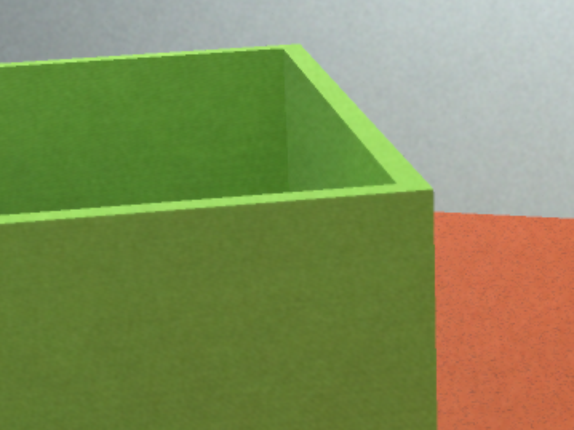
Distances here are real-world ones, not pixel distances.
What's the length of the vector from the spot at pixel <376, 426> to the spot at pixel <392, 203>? 2.1 in
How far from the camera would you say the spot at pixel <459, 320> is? 24.0 in
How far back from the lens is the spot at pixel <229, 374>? 13.7 in
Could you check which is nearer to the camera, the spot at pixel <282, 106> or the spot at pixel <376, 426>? The spot at pixel <376, 426>
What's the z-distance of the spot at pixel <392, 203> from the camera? 13.5 in
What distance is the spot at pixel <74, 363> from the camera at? 13.5 in
